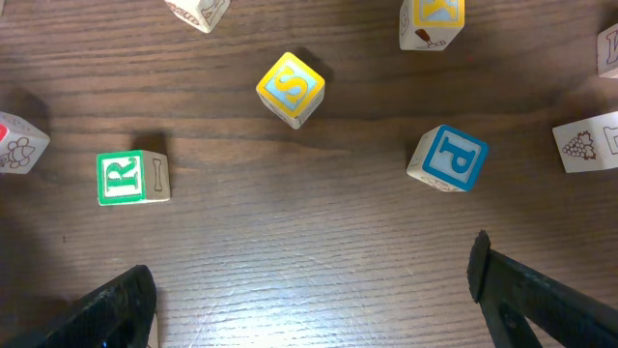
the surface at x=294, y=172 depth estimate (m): 0.207
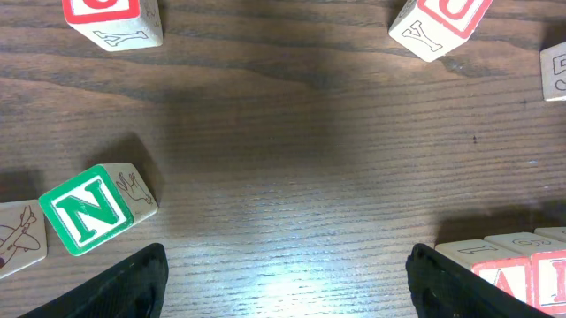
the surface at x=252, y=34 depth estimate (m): 0.153
